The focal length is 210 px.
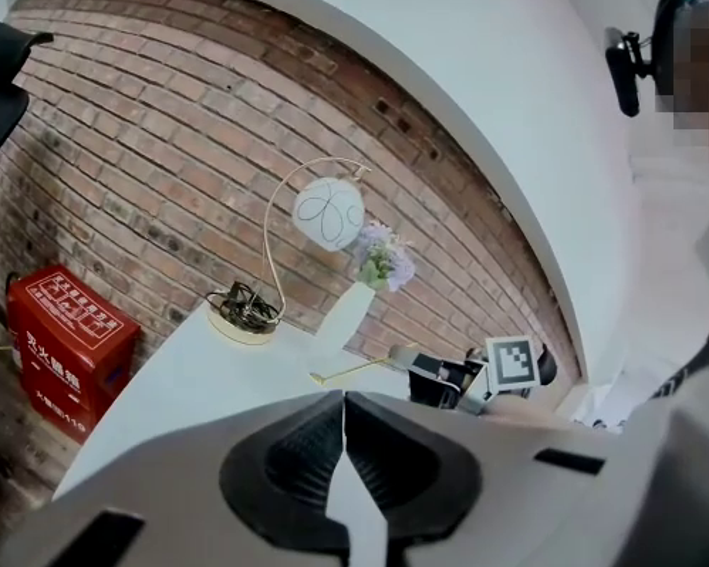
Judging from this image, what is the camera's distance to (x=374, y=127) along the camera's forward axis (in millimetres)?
488

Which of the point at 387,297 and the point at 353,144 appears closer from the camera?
the point at 353,144

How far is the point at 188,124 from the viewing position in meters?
0.36

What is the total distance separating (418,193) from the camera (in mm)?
573

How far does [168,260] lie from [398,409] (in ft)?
2.01

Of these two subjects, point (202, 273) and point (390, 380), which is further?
point (390, 380)

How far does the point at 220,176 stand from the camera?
42.5cm

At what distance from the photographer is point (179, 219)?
0.42m

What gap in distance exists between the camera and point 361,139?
490 mm

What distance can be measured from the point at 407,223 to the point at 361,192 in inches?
6.19

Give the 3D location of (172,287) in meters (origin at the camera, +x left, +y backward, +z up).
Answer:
(0.475, -0.457, -0.010)

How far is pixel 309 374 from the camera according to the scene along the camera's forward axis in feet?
1.38

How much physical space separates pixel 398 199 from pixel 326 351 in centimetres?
43.8

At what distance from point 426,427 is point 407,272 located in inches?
15.06

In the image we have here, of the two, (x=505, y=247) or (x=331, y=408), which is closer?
(x=331, y=408)

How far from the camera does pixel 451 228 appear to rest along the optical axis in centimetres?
63.4

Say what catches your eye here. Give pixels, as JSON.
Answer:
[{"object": "spoon", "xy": [318, 378]}]

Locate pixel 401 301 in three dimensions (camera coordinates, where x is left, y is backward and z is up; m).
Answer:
(-0.146, -0.659, -0.057)
